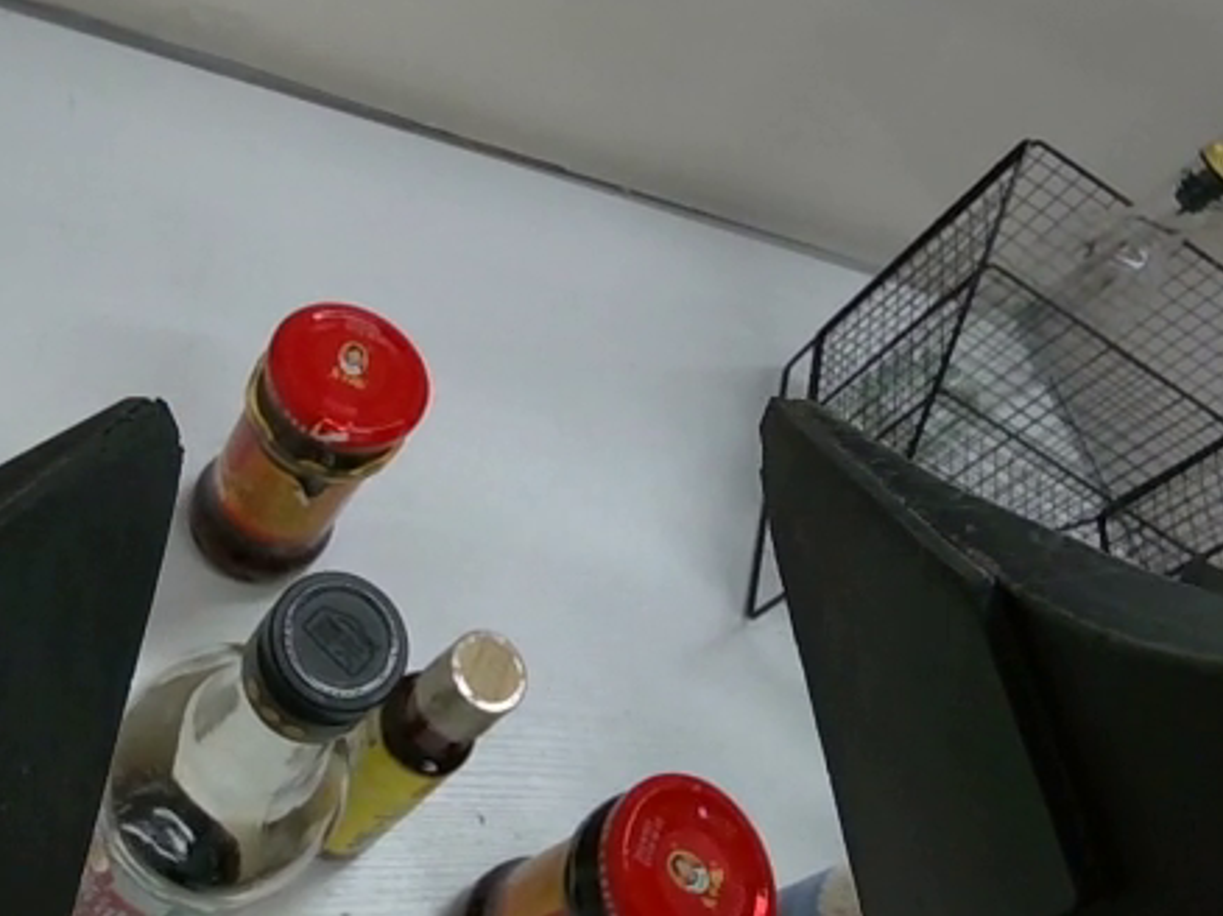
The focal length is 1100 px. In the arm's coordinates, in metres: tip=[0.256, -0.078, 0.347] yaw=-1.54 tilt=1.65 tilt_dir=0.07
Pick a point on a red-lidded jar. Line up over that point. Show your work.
Red-lidded jar: pixel (339, 383)
Going straight down, the gripper lands at: (162, 827)
Error right in the picture ~ 0.037 m
Error up in the picture ~ 0.175 m
Picture right, in the arm's axes = (cos(yaw), sin(yaw)) = (cos(-1.54), sin(-1.54)) = (0.031, -1.000)
Picture up, in the arm's axes = (-sin(yaw), cos(yaw)) = (1.000, 0.031)
Move = error right * picture right + error up * picture up = 0.037 * (0.031, -1.000) + 0.175 * (1.000, 0.031) = (0.176, -0.032) m
New position = tip + move = (0.256, -0.078) + (0.176, -0.032) = (0.432, -0.110) m
Length of the move = sqrt(0.176**2 + (-0.032)**2) = 0.179 m
Lined up before moving (within 0.02 m)? 0.179 >= 0.02, so no
